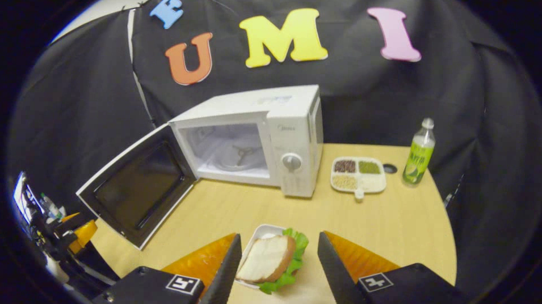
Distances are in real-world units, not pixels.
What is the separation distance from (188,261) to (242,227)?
34.0cm

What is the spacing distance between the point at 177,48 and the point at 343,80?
85.8 cm

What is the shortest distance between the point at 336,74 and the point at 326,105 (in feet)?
0.524

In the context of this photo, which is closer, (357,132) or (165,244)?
(165,244)

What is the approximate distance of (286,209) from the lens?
17.01 inches

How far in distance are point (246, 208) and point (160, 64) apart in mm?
1037

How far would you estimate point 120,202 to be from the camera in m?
0.326

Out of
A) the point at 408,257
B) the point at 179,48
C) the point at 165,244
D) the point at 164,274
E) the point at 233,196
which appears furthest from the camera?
the point at 179,48

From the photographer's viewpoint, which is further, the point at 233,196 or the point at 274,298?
the point at 233,196

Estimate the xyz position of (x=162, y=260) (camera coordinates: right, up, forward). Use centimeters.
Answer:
(-28.5, -30.8, 32.0)

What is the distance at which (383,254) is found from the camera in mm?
248

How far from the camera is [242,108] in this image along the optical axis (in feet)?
1.431

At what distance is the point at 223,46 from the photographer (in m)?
0.683

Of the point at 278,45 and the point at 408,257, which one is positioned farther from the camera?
the point at 278,45

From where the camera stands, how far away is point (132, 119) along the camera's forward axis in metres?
0.894

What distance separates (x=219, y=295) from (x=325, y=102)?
0.764 meters

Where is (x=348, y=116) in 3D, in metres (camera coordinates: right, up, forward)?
(0.326, 0.176, 0.702)

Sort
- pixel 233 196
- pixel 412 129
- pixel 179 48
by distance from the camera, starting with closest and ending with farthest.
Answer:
pixel 233 196 < pixel 412 129 < pixel 179 48

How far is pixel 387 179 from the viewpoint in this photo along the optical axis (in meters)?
0.450

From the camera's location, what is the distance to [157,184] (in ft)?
1.463

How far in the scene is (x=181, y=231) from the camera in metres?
0.410

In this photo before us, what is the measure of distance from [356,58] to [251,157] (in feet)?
1.954

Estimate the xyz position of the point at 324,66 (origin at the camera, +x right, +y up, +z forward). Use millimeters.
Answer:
(213, 394, 629)
